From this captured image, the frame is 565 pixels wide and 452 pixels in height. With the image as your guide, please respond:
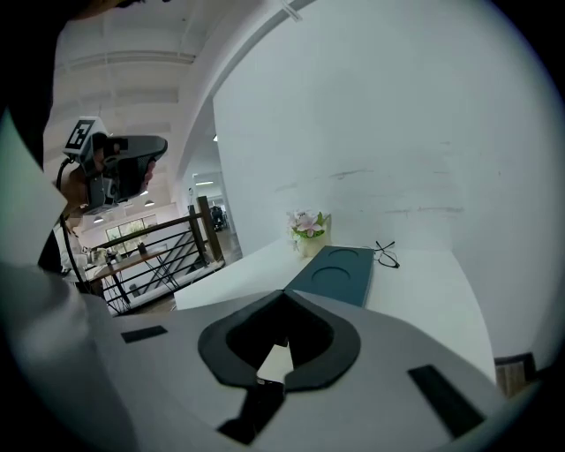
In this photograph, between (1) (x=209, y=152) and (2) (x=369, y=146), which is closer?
(2) (x=369, y=146)

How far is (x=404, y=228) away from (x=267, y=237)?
29.72 inches

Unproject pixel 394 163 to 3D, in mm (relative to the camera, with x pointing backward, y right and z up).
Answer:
(-343, 364, 201)

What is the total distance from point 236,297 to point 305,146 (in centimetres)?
64.0

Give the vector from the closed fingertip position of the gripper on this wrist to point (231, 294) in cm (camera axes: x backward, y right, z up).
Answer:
(-26.0, -15.7, -16.5)

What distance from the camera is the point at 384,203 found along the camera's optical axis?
401 millimetres

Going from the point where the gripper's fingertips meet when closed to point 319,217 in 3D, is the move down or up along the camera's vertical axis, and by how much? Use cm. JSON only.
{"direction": "up", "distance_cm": 7.6}

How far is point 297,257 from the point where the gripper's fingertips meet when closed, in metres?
0.44

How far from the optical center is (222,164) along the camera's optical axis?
1073mm

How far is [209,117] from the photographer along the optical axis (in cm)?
125.1

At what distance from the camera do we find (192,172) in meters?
3.69

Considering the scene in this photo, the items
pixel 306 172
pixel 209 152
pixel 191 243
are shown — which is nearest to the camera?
pixel 306 172

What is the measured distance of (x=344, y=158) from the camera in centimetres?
45.0

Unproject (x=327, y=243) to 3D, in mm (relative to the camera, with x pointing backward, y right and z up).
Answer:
(-541, 179, -80)

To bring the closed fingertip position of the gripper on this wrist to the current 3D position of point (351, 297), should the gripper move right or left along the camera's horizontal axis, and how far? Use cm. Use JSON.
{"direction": "right", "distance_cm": 12.4}

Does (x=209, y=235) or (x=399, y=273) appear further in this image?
(x=209, y=235)

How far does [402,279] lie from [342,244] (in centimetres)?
29.1

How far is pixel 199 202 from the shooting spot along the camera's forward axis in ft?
6.46

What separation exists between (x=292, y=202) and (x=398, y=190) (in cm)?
46.9

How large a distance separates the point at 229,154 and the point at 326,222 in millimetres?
927

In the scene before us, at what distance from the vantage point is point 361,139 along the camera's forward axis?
1.272 ft

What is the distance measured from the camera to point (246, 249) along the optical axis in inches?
46.17

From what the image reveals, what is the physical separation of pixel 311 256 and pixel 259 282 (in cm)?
22.5

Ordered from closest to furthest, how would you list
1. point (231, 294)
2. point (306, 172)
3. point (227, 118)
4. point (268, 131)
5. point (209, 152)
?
point (231, 294)
point (306, 172)
point (268, 131)
point (227, 118)
point (209, 152)

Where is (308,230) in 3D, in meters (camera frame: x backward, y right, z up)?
(-0.443, 0.081, -0.023)

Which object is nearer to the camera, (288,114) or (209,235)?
(288,114)

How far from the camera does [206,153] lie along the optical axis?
3.63 meters
